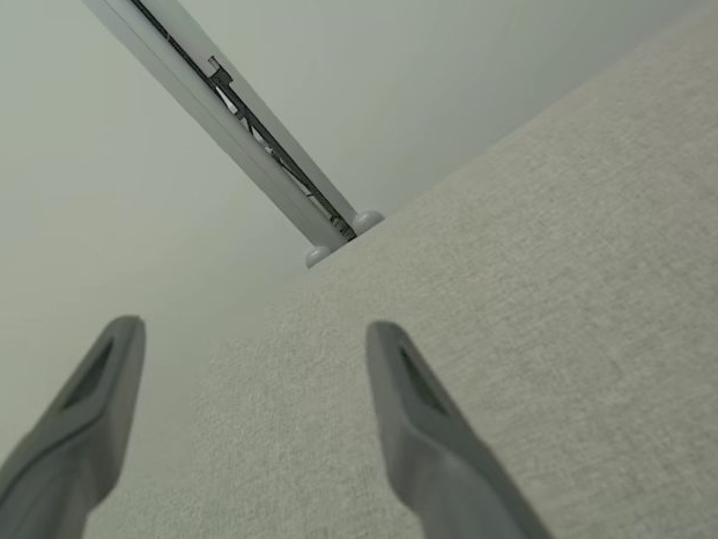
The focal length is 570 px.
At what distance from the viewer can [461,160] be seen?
70.8 cm

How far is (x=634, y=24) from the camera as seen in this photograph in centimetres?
64.4

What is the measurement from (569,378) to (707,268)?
0.198ft

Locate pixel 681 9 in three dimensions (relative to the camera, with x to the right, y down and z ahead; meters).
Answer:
(0.322, -0.262, 0.635)

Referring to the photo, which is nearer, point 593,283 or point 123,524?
point 593,283

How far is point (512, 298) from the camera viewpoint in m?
0.26

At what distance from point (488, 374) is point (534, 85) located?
1.684 feet

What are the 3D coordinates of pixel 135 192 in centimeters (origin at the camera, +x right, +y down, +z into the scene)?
(-27.9, -9.8, 68.0)

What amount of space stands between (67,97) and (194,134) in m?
0.15

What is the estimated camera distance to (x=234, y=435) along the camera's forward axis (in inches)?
12.40

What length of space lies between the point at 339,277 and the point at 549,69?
0.41m

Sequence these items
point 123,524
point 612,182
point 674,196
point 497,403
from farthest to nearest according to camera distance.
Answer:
point 123,524 → point 612,182 → point 674,196 → point 497,403

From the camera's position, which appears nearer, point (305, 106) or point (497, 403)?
point (497, 403)

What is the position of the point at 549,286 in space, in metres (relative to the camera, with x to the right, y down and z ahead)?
(0.079, 0.007, 0.256)

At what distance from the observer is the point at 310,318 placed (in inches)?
14.49

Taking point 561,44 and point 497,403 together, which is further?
point 561,44

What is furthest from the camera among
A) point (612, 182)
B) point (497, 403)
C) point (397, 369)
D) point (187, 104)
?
point (187, 104)

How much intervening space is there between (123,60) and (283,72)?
0.584ft

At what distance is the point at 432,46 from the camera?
63.6 cm

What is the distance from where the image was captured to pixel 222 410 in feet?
1.14

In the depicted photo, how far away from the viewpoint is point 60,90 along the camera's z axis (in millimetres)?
609

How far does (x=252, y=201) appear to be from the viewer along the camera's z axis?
2.310ft

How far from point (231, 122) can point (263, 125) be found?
37 millimetres
